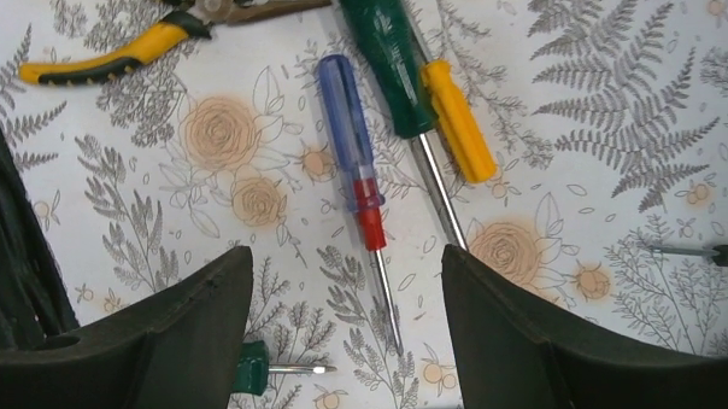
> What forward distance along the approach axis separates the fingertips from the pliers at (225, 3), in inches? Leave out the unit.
5.9
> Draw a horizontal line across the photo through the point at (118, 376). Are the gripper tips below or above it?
Above.
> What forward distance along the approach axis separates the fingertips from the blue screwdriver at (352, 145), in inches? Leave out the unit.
3.8
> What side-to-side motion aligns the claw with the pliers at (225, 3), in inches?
2.5 left
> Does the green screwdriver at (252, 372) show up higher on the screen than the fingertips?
Nope.
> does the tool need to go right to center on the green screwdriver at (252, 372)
Nope.
